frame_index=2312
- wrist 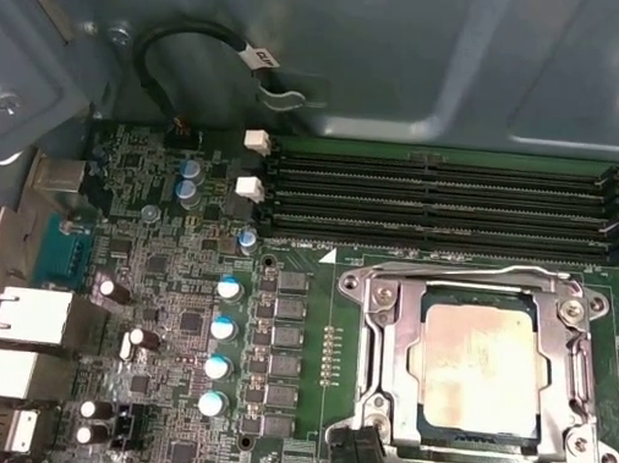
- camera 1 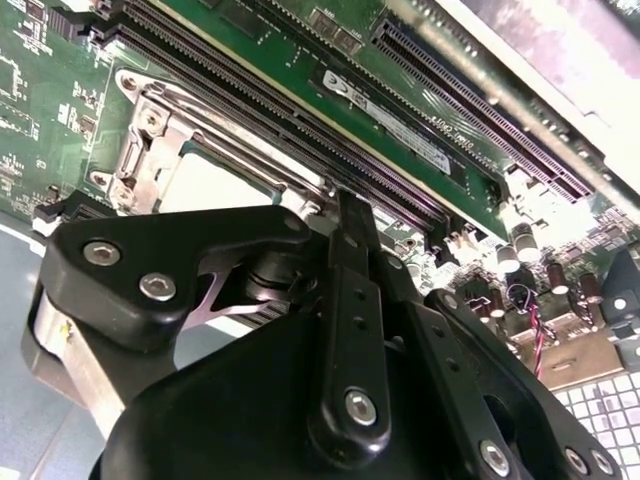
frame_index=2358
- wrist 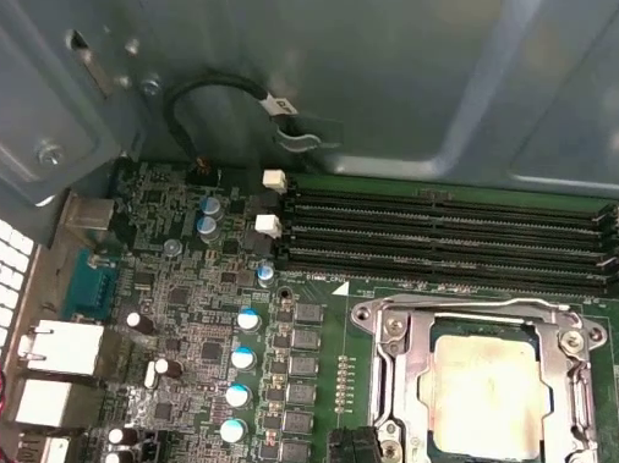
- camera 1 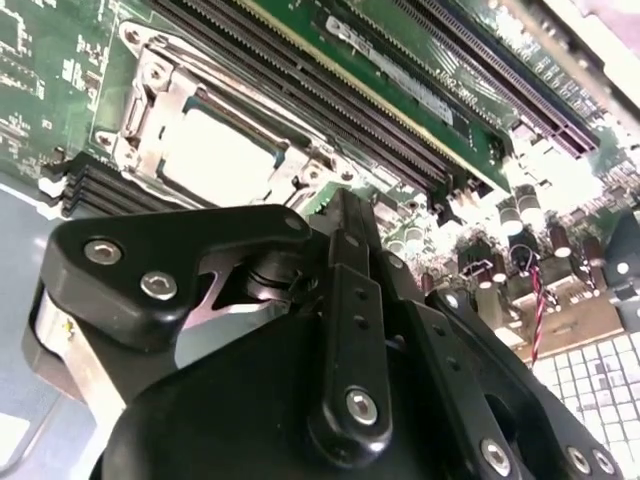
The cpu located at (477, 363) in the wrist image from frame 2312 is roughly 4 centimeters across.
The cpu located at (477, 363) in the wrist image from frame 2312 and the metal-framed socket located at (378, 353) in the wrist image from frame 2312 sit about 3 centimeters from each other.
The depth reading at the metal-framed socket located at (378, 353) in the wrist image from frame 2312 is 17 centimeters.
